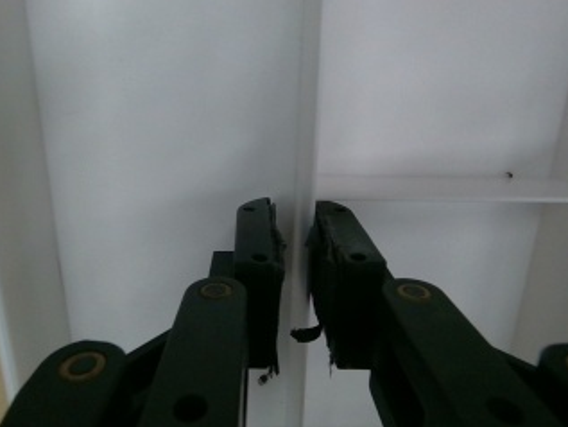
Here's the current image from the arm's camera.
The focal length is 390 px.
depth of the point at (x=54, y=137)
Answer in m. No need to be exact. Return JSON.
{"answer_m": 0.11}

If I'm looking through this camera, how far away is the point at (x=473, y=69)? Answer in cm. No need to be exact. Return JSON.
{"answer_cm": 11}

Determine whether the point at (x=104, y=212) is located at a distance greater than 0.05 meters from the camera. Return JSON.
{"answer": true}

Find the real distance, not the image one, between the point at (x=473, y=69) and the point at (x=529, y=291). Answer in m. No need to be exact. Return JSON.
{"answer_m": 0.07}

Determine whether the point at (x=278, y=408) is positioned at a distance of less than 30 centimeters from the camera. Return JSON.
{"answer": true}

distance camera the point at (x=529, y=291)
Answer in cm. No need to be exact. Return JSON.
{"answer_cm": 13}

